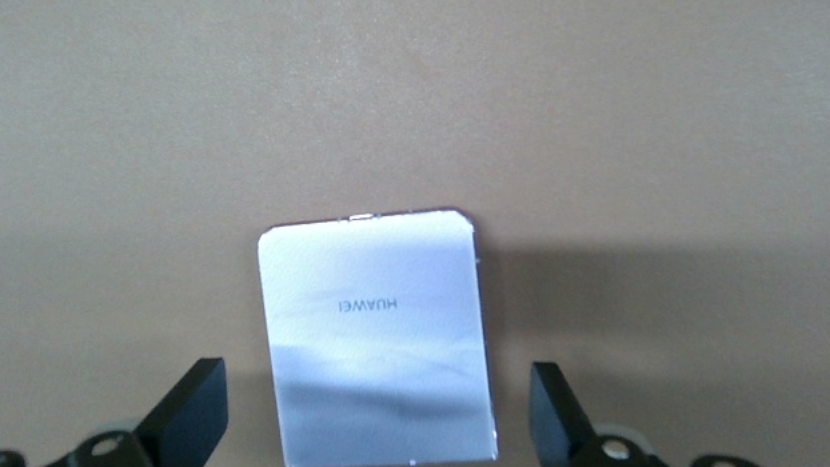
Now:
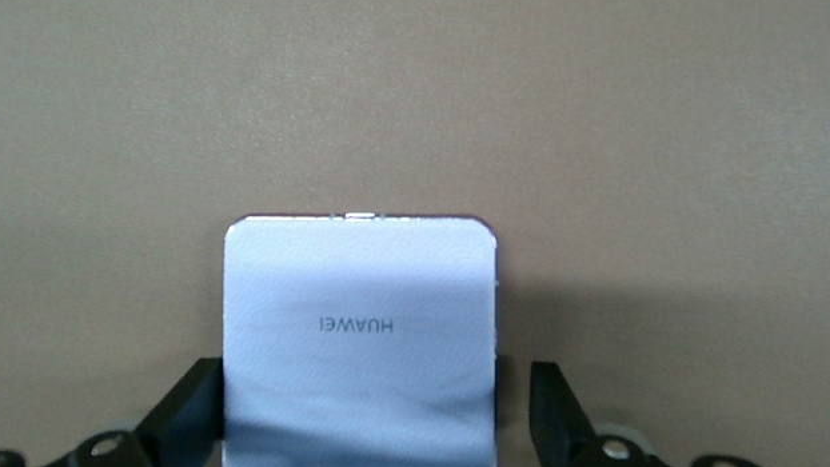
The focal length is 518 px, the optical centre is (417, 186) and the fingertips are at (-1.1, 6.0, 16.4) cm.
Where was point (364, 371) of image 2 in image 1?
[378, 340]
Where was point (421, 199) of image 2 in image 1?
[413, 196]
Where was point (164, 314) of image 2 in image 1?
[219, 308]
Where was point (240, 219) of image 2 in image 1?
[268, 229]
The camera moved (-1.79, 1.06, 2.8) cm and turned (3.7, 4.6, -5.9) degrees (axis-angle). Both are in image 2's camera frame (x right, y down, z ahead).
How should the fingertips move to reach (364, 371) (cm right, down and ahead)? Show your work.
Match in image 1: (378, 340)
Lens distortion: small
Without the rotation = (378, 340) rotated by (-3.7, -4.6, 5.9) degrees = (317, 372)
Disparity in x = 317 - 364 = -47 px
Pixels from centre = 317 - 417 = -100 px
Depth = (focal length * move right - pixels from centre * move ahead) / disparity = (518 * (-1.79) - (-100) * 2.8) / (-47) = (-927.22 - (-280)) / (-47) = -647.22 / (-47) = 13.8 cm
Right of the camera = (x - centre x) * depth / focal length = (364 - 417) * 13.8 / 518 = -1.4 cm
Down from the camera = (y - centre y) * depth / focal length = (371 - 186) * 13.8 / 518 = 4.9 cm
Offset = (right, down, depth) - fingertips = (-1.4, 4.9, 13.8) - (-1.1, 6.0, 16.4) = (-0.3, -1.1, -2.6) cm
Is that point where the fingertips would close? maybe
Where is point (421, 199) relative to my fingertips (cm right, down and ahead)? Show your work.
Match in image 1: (413, 196)
Lens distortion: small
Without the rotation = (413, 196) rotated by (-3.7, -4.6, 5.9) degrees = (369, 227)
Disparity in x = 369 - 421 = -52 px
Pixels from centre = 369 - 417 = -48 px
Depth = (focal length * move right - pixels from centre * move ahead) / disparity = (518 * (-1.79) - (-48) * 2.8) / (-52) = (-927.22 - (-134.4)) / (-52) = -792.82 / (-52) = 15.2 cm
Right of the camera = (x - centre x) * depth / focal length = (421 - 417) * 15.2 / 518 = 0.1 cm
Down from the camera = (y - centre y) * depth / focal length = (199 - 186) * 15.2 / 518 = 0.4 cm
Offset = (right, down, depth) - fingertips = (0.1, 0.4, 15.2) - (-1.1, 6.0, 16.4) = (1.2, -5.6, -1.2) cm
Is that point where the fingertips would close? no
